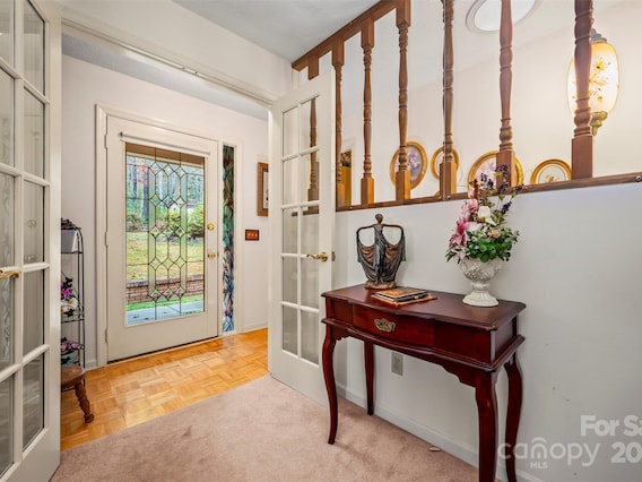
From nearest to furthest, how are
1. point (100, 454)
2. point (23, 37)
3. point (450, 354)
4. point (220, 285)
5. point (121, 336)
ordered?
point (450, 354) < point (23, 37) < point (100, 454) < point (121, 336) < point (220, 285)

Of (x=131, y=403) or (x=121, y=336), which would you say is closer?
(x=131, y=403)

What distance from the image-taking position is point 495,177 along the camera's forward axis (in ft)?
3.84

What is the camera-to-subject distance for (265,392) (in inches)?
80.6

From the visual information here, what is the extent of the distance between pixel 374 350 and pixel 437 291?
58cm

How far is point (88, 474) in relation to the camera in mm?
1382

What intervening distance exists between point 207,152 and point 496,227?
9.48ft

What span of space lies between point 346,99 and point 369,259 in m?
2.38

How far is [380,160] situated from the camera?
3.29 meters

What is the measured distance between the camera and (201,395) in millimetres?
2053

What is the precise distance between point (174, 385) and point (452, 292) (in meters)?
2.08

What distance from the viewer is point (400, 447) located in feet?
4.77

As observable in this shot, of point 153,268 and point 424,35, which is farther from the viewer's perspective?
point 153,268

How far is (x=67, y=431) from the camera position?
171 centimetres

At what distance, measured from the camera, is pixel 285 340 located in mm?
2176

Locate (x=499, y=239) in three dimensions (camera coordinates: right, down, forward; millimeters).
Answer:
(689, -7, 1075)

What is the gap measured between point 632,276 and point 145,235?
3327mm

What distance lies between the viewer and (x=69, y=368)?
1.87 meters

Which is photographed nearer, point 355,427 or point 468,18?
point 355,427

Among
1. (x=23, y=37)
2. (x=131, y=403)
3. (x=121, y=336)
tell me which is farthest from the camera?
(x=121, y=336)

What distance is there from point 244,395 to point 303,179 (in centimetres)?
155

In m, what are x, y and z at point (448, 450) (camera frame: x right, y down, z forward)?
(0.63, 1.03, 1.39)

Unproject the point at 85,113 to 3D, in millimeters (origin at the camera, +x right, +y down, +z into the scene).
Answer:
(-1929, -1049, 2491)
